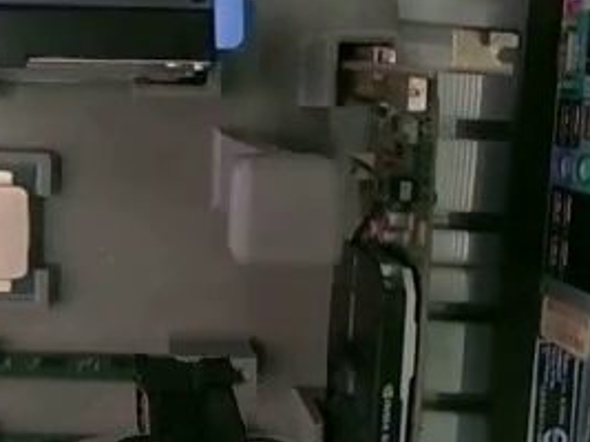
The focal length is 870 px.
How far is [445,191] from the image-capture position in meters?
0.388

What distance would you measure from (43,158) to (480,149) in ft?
0.607

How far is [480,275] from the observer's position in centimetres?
39.6

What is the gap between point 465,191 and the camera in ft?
1.278

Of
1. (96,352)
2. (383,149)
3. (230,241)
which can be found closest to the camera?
(230,241)

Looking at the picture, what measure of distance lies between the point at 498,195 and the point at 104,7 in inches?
9.12

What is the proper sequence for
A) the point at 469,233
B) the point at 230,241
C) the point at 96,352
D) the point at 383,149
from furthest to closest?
the point at 469,233 → the point at 96,352 → the point at 383,149 → the point at 230,241

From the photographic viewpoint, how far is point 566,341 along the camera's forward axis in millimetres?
362

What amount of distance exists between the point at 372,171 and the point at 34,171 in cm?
13.2

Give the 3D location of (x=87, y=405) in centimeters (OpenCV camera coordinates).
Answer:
(-8.7, 7.7, 36.5)

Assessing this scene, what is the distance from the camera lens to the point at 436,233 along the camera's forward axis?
1.280 ft

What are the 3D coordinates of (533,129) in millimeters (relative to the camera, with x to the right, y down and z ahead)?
(97, -39, 376)

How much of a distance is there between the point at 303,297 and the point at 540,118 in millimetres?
122

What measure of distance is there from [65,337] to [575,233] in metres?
0.206

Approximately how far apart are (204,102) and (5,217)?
0.093 meters

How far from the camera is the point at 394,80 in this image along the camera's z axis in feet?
0.992

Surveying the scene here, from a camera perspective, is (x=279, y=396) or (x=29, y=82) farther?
(x=279, y=396)

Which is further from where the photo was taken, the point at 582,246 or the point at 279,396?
the point at 279,396

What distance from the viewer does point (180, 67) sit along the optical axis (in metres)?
0.232

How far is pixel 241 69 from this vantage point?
35.8 cm

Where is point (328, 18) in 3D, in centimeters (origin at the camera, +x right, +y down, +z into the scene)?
(1.4, -8.4, 36.2)

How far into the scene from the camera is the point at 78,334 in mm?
360
